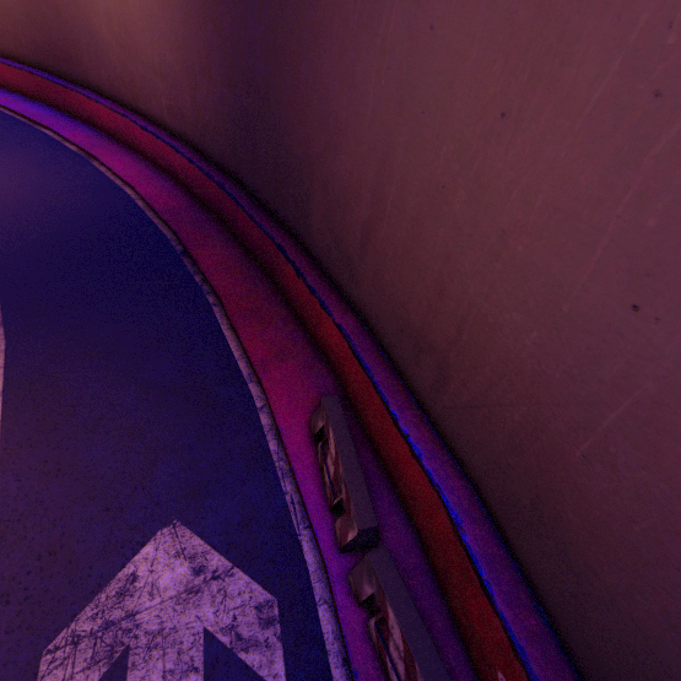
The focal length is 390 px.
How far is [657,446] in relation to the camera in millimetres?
3395

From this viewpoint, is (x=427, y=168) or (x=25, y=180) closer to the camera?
(x=427, y=168)

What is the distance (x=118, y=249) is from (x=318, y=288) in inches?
264

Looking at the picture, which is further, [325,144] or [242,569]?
[325,144]

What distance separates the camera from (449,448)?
6331 millimetres

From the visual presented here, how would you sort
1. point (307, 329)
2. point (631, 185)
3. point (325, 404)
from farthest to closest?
point (307, 329)
point (325, 404)
point (631, 185)

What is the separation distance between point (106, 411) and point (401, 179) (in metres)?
6.92

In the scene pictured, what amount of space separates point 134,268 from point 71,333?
286 cm

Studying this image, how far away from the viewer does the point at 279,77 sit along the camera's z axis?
9.11 meters

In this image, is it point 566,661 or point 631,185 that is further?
point 566,661

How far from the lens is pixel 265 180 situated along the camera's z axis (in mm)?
11157

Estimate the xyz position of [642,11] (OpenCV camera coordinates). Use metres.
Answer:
(2.33, -2.53, 3.14)

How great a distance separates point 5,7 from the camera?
18.2m

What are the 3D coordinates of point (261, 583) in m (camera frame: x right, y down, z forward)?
(-1.18, 3.65, 5.79)

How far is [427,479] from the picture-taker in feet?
19.7

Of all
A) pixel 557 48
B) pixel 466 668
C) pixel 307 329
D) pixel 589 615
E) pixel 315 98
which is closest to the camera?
pixel 557 48

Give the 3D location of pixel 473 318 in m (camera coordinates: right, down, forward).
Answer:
(1.79, -0.29, 5.37)

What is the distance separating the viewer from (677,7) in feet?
9.65

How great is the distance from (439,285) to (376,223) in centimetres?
206

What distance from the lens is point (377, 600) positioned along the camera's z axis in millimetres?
5252

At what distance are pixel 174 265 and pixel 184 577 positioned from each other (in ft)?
27.7

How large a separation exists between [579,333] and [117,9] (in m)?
19.0

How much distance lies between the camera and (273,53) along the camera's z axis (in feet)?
29.6
